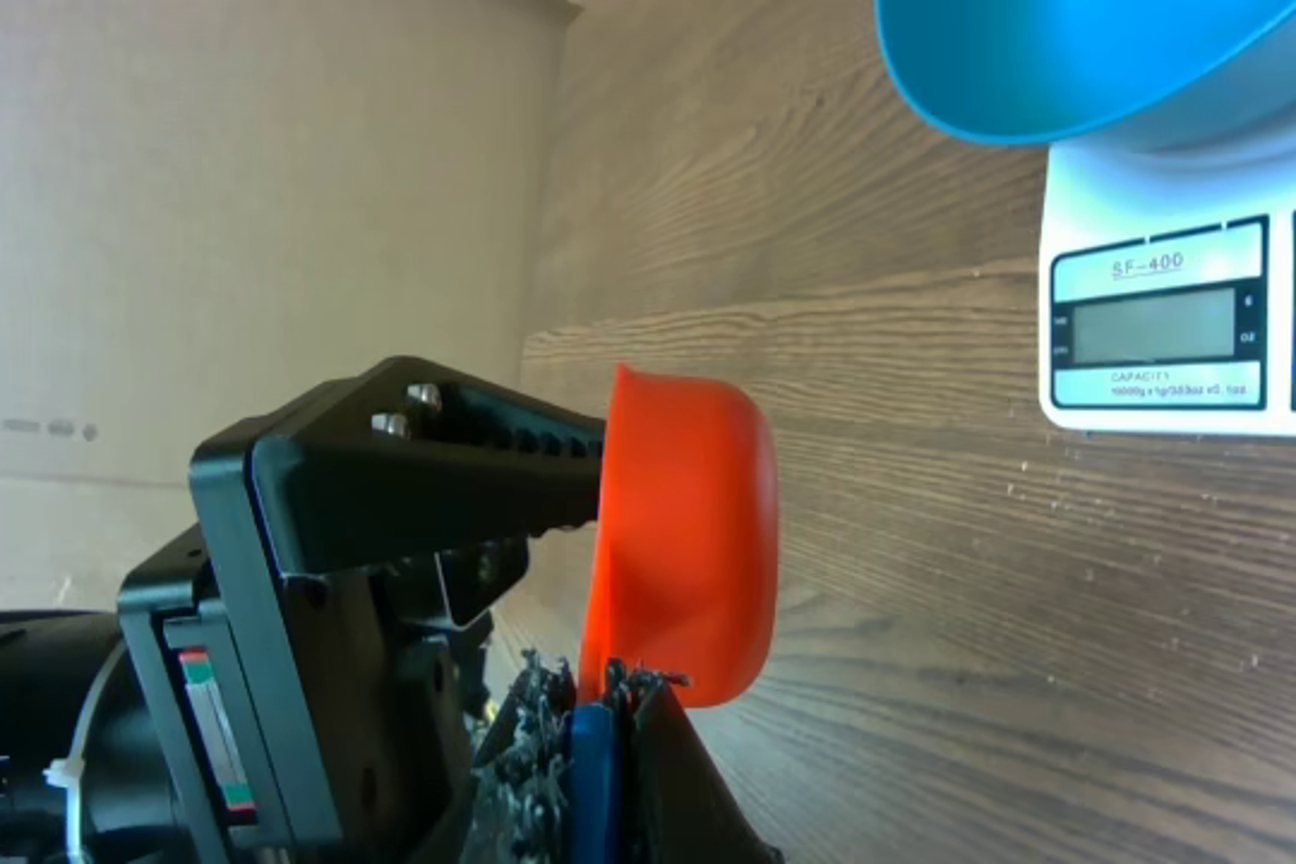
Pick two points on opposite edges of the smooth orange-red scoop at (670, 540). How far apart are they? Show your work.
True span ≈ 2.8 cm
Opposite edges: (602, 533), (776, 553)
Span in pixels = √((776 − 602)² + (553 − 533)²) = 175 px
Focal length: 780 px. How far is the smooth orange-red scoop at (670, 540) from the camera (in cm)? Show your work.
Depth = focal length × true span / span in pixels = 780 × 2.8 / 175 = 12.5 cm
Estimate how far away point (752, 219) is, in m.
0.510
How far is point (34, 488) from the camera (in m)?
0.734
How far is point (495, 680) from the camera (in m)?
0.897
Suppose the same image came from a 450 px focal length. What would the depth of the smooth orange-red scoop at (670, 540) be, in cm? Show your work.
Depth = focal length × true span / span in pixels = 450 × 2.8 / 175 = 7.2 cm
